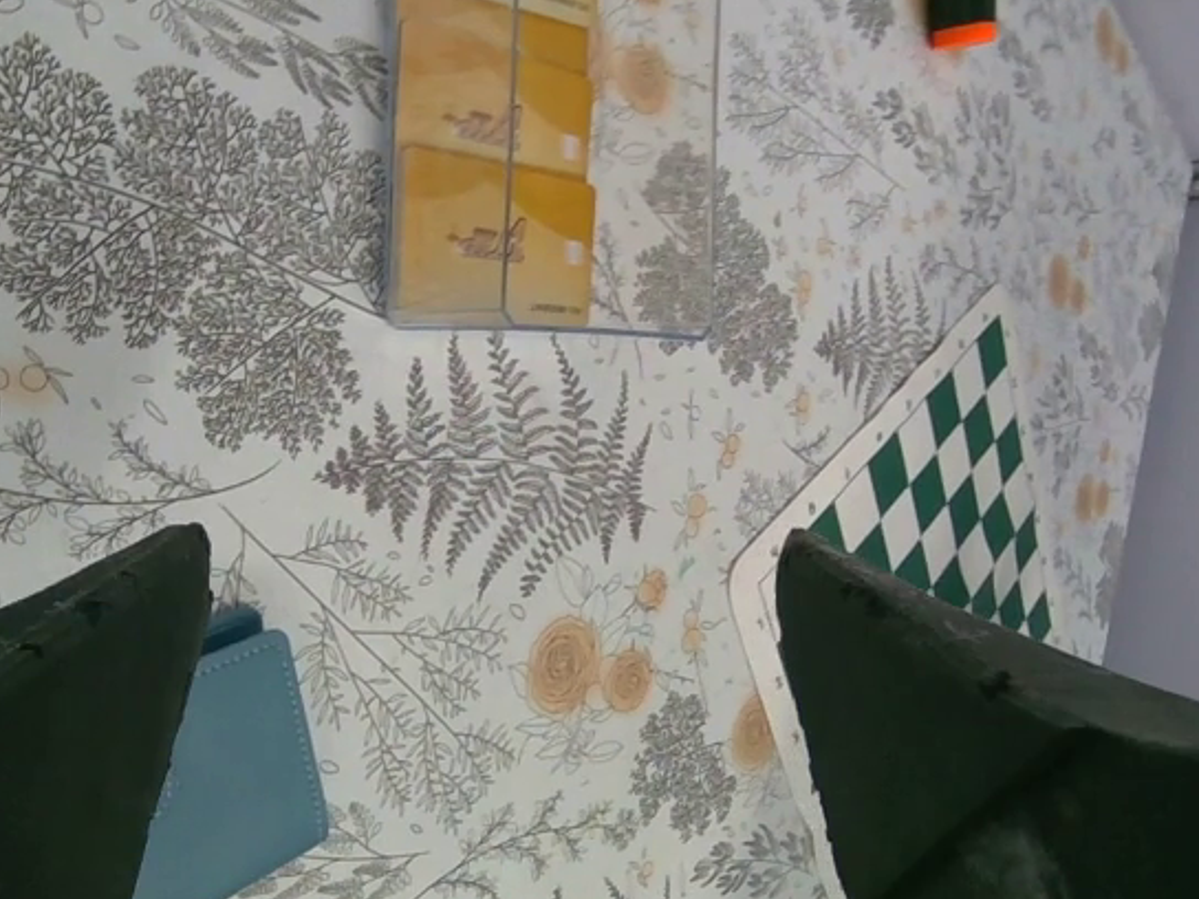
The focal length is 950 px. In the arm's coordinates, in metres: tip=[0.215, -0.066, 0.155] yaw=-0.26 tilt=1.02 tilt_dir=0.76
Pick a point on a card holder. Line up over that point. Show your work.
Card holder: at (236, 820)
Where the gripper would land: (142, 461)
Error right in the picture ≈ 0.019 m
Error up in the picture ≈ -0.103 m
Picture right, in the arm's axes = (cos(yaw), sin(yaw)) = (cos(-0.26), sin(-0.26)) = (0.966, -0.257)
Picture up, in the arm's axes = (-sin(yaw), cos(yaw)) = (0.257, 0.966)
Move = error right × picture right + error up × picture up = 0.019 × (0.966, -0.257) + (-0.103) × (0.257, 0.966) = (-0.008, -0.104) m
Target = tip + move = (0.215, -0.066) + (-0.008, -0.104) = (0.207, -0.170) m
Length of the move = √((-0.008)² + (-0.104)²) = 0.104 m
Lined up to begin with (within 0.02 m)? 0.104 ≥ 0.02, so no
